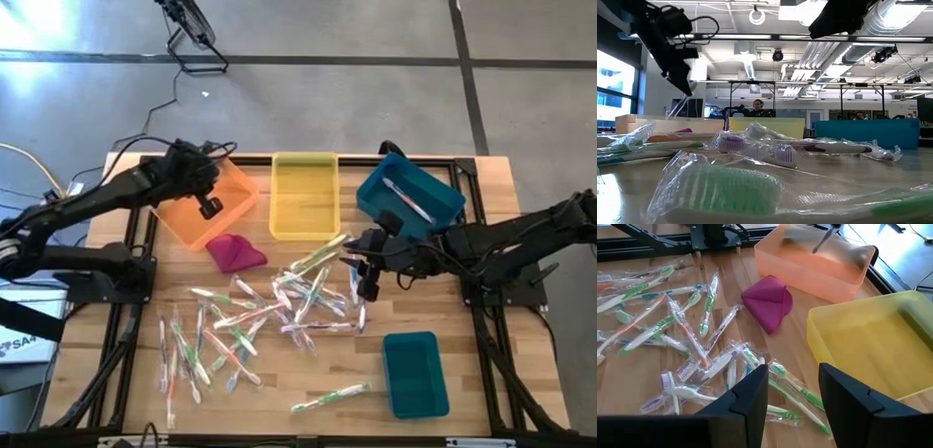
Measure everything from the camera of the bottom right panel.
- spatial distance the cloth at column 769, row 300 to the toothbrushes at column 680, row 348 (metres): 0.20
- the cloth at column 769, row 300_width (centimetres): 10
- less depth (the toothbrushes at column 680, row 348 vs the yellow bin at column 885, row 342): toothbrushes
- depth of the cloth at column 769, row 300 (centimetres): 43
